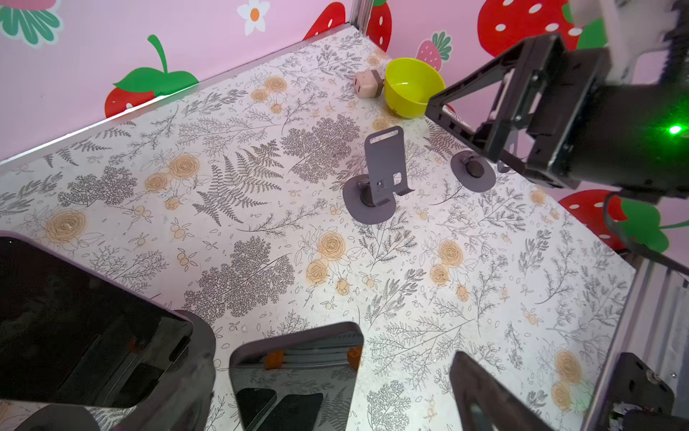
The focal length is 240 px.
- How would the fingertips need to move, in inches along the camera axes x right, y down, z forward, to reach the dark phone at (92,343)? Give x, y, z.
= (-6.4, 0.9, 2.6)
